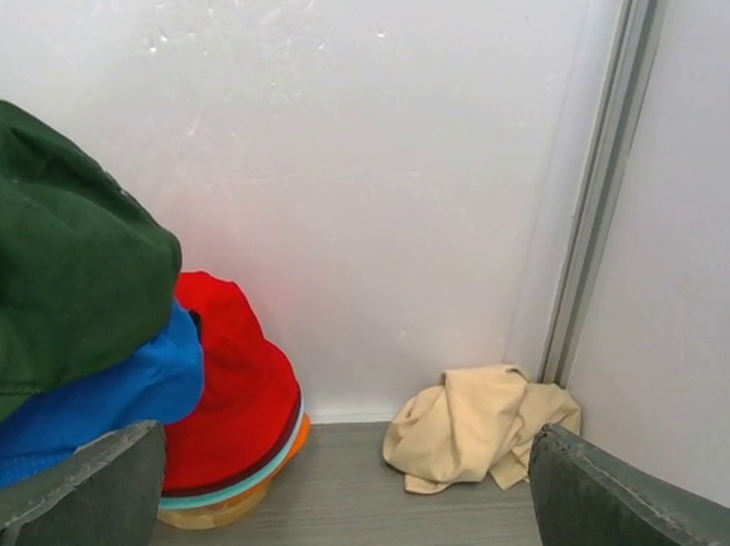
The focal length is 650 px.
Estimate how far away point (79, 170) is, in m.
0.35
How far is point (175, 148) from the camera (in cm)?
65.8
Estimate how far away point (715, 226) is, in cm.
52.6
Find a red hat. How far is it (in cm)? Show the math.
Pixel: (228, 439)
Edge pixels: (228, 484), (242, 294)
Apparent size = √((242 - 228)² + (484 - 294)²) = 191 px
Actual size ≈ 18.5 cm
Distance from the camera = focal length × actual size / apparent size = 650 × 18.5 / 191 = 63.0 cm
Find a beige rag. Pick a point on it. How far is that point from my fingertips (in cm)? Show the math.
Where the fingertips would meet: at (341, 436), depth ≈ 14.9 cm
Beige rag: at (462, 432), depth ≈ 75.0 cm
Ahead = object depth - fingertip depth = 75.0 - 14.9 = 60.1 cm
Right of the fingertips ≈ 12.7 cm
Down from the fingertips ≈ 6.8 cm
Total distance = √(ahead² + right² + down²) = √(60.1² + 12.7² + 6.8²) = 61.8 cm
